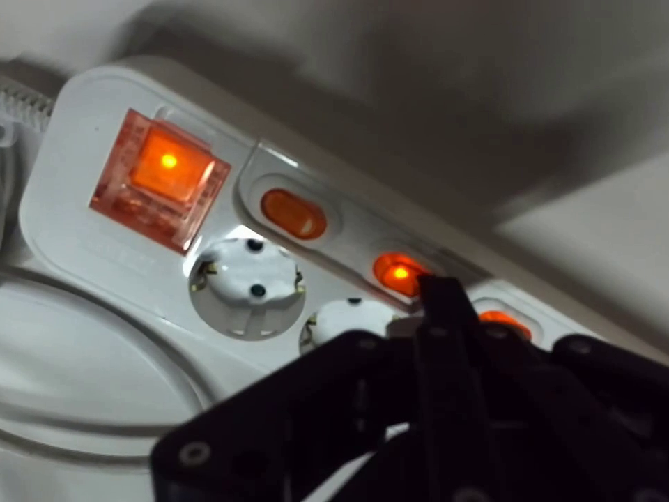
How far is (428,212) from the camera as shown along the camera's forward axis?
0.621 feet

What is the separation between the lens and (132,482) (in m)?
0.08

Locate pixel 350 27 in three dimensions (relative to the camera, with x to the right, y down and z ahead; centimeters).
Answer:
(0.6, -7.6, 17.3)

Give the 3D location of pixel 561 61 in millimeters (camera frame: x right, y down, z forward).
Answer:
(78, -65, 175)

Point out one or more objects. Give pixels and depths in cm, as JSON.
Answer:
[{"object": "main switch", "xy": [170, 166], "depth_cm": 15.6}, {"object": "table", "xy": [658, 222], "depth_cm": 19.7}, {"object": "strip", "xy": [316, 252], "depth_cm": 16.9}]

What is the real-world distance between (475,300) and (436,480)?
0.356 feet

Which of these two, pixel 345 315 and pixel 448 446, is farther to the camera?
pixel 345 315

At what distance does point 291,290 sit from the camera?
0.19m

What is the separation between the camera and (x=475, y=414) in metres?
0.09

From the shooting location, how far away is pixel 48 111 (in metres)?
0.17

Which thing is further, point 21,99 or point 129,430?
point 129,430

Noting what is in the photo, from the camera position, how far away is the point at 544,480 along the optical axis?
8.3 cm

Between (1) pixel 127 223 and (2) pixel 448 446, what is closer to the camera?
(2) pixel 448 446

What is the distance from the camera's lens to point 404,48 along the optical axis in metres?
0.17

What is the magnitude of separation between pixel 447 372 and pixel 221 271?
0.11 meters

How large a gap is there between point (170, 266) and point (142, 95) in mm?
54

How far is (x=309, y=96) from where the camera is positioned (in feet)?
0.60

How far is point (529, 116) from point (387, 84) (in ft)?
0.17
